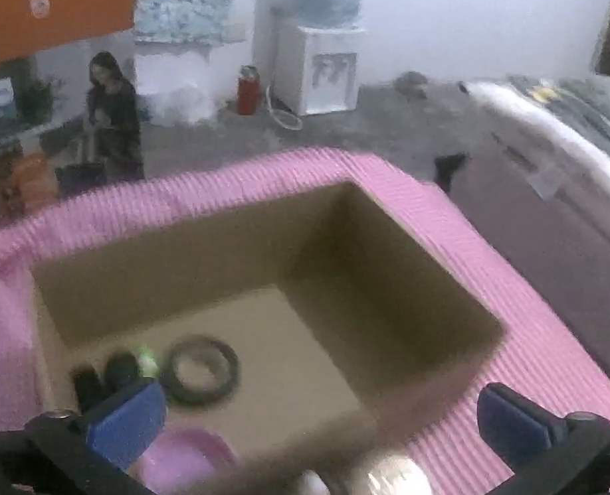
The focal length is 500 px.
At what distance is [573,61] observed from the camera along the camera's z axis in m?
2.65

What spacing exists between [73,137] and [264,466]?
1.09m

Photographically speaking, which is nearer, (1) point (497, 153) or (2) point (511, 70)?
(1) point (497, 153)

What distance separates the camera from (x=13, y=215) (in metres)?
1.13

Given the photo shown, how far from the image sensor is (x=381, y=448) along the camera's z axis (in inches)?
14.15

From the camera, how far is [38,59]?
0.96 metres

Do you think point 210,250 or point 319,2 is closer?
point 210,250

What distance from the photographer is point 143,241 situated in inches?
15.74

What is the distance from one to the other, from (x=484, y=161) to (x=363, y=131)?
3.236ft

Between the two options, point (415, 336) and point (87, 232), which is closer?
point (415, 336)

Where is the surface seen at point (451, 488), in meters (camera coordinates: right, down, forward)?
(0.114, 0.189, 0.349)

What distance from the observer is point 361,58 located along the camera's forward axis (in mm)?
2078

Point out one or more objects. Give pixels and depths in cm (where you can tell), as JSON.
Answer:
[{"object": "open cardboard box", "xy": [268, 255], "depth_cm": 48.0}, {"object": "black ring", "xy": [203, 369]}, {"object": "water dispenser", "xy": [319, 64]}]

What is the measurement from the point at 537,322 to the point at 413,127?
1539mm

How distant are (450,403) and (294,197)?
225 mm

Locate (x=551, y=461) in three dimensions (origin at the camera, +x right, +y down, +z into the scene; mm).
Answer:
(43, 37, 75)

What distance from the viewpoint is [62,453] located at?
8.0cm

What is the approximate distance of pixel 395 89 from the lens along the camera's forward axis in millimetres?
2214
